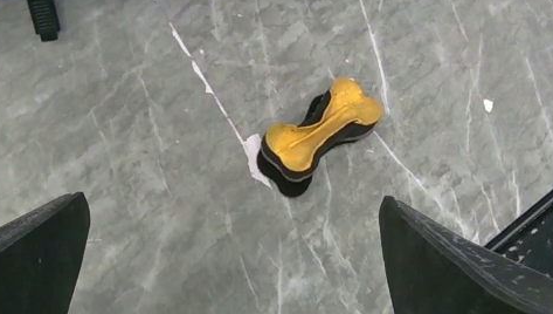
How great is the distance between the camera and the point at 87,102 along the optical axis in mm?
273

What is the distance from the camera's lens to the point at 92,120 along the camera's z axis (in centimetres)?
27.1

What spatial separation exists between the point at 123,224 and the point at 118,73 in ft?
0.281

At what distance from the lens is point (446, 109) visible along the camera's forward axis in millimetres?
347

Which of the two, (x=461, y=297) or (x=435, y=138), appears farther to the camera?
(x=435, y=138)

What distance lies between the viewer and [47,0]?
0.250 meters

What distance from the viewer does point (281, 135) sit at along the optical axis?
278 millimetres

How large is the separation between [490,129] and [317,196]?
0.141 meters

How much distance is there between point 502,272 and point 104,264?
20.9cm

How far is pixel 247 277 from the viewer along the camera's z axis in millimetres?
276

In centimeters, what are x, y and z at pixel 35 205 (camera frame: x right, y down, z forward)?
(-12.3, 2.5, 25.1)

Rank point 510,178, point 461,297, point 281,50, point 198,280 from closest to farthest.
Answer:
point 461,297 < point 198,280 < point 281,50 < point 510,178

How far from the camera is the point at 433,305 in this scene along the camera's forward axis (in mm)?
107

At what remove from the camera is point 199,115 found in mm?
291

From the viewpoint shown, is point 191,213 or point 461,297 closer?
point 461,297

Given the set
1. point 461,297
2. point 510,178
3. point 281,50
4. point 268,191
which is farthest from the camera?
point 510,178

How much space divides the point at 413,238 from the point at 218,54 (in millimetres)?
213

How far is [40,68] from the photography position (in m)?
0.269

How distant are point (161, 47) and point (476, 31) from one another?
0.755 ft

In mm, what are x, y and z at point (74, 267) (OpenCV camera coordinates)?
(-56, 30, 136)

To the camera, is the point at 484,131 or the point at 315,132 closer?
the point at 315,132

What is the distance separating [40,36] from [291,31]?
0.151 meters

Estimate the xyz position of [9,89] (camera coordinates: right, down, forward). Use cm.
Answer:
(-14.2, -3.6, 26.1)
